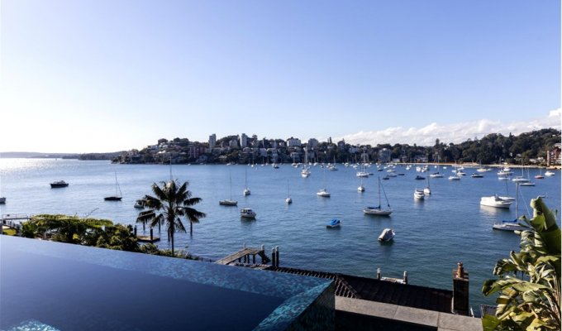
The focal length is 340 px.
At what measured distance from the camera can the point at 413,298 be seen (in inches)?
709

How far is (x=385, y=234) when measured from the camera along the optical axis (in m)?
44.2

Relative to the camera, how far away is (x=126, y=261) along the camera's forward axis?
26.4 ft

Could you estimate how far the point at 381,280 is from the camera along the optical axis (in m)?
20.0

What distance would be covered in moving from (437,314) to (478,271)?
114ft

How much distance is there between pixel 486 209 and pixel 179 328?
7468cm

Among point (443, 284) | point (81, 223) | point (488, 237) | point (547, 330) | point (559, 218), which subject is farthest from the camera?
point (559, 218)

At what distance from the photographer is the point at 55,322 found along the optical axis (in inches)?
208

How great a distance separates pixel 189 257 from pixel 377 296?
50.2 ft

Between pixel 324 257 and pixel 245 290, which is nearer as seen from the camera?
pixel 245 290

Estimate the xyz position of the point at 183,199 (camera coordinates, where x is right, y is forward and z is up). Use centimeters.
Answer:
(-743, 2553, -254)

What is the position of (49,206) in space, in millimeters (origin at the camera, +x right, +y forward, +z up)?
(-52268, 75875, -9224)

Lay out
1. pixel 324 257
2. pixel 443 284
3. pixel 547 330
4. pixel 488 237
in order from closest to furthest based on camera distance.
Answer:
pixel 547 330
pixel 443 284
pixel 324 257
pixel 488 237

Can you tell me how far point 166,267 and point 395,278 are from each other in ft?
90.9

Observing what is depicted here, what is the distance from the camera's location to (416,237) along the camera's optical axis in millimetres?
47000

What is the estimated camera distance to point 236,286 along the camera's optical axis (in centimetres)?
638

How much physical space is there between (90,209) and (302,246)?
2081 inches

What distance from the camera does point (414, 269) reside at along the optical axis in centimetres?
3456

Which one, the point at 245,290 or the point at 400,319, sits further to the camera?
the point at 245,290

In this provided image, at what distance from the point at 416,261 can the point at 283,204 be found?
41.0 metres

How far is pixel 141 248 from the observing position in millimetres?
24344

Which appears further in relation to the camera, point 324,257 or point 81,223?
point 324,257

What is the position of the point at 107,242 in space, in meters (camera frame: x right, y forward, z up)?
(-10.79, 20.88, -4.74)
